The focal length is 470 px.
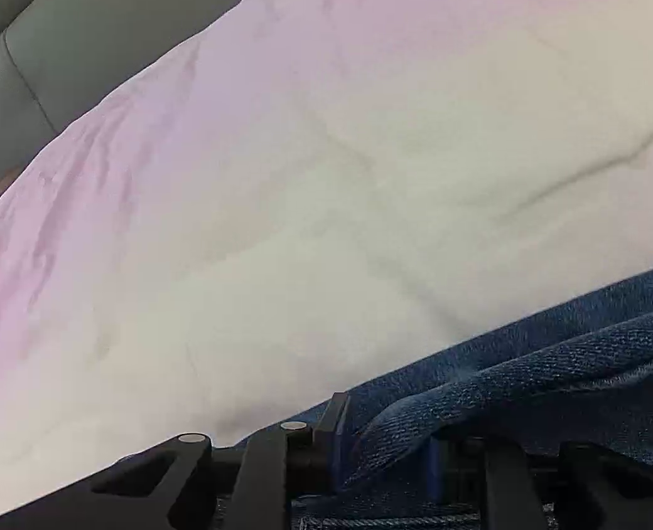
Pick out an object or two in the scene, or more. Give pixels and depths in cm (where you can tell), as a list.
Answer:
- grey headboard (42, 5): 76.5 cm
- pink-and-cream bedsheet (387, 143)

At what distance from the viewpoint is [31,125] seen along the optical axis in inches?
35.61

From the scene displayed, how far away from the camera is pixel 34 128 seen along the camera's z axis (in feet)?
2.980

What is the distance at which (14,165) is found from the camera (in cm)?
96.6

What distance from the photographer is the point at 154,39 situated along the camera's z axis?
0.793 meters

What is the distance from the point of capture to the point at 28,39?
0.797 metres
